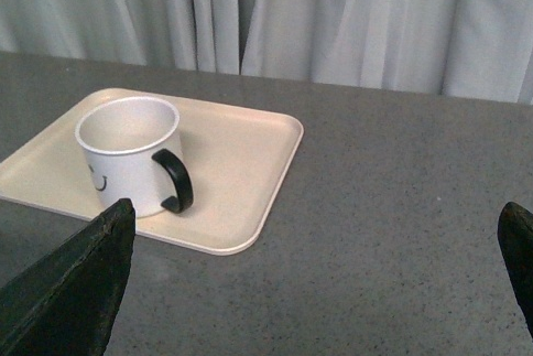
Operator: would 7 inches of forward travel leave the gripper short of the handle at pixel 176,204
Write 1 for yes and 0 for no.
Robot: 1
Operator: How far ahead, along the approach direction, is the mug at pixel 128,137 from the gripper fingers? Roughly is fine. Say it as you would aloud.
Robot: twelve inches
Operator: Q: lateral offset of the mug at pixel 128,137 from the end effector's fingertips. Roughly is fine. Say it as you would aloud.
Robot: left: seven inches
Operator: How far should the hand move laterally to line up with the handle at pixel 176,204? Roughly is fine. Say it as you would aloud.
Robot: left: four inches
